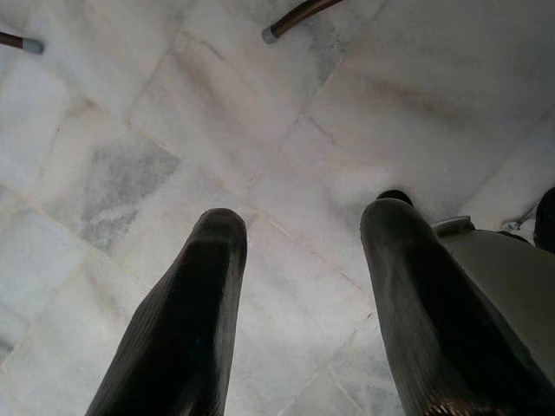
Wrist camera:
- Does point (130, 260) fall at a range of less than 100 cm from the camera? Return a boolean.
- true
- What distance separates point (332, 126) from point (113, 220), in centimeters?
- 47.0 cm
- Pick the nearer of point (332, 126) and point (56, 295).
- point (332, 126)
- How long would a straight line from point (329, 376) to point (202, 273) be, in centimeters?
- 67.8 cm
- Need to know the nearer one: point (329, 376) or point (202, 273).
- point (202, 273)
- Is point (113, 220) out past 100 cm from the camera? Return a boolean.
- false
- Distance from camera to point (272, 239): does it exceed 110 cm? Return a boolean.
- false
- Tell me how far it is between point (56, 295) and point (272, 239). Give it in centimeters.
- 48.7 cm
